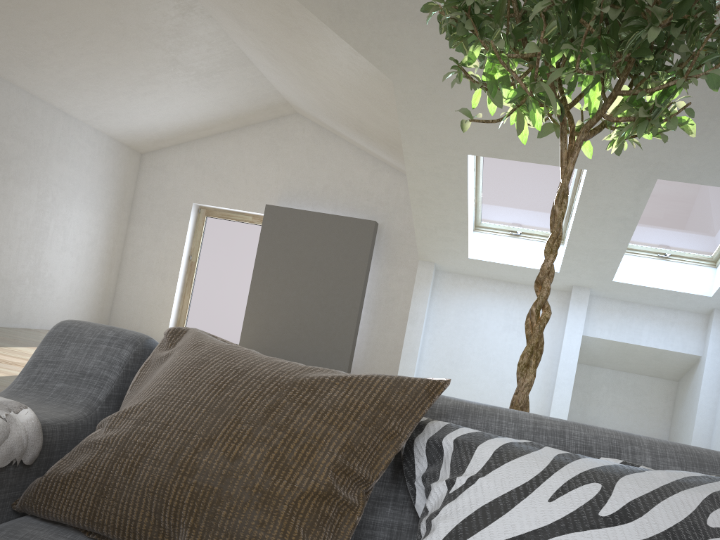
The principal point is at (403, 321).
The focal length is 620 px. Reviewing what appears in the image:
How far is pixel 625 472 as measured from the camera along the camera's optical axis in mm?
862

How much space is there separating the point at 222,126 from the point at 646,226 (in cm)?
604

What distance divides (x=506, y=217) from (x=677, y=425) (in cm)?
334

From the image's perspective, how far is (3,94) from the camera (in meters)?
6.95

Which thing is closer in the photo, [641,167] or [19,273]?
[641,167]

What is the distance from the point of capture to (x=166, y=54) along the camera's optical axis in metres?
7.03

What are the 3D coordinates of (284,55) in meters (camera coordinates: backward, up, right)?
(-6.27, 2.68, -1.19)

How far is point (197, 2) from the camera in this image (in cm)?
625

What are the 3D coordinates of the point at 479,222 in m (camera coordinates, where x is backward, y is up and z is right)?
(-7.21, 1.15, 0.88)

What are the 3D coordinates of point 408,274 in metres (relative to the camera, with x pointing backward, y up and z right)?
(-8.66, 0.66, 0.08)

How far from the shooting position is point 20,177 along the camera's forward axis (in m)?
7.38

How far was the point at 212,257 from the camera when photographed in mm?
9421

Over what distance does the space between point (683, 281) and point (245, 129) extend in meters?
6.37

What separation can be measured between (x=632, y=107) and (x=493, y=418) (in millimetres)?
833

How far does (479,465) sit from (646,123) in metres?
0.96

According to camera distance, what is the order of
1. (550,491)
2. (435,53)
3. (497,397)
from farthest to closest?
(497,397)
(435,53)
(550,491)

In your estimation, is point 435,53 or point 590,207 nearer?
point 435,53

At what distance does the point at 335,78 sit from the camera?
19.6 feet

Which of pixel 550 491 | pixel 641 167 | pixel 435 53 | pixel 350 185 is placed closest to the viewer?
pixel 550 491

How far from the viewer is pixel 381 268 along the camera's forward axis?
8.74 metres

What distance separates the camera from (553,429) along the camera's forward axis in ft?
3.46

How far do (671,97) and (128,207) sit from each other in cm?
939

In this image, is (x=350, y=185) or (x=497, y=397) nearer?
(x=497, y=397)
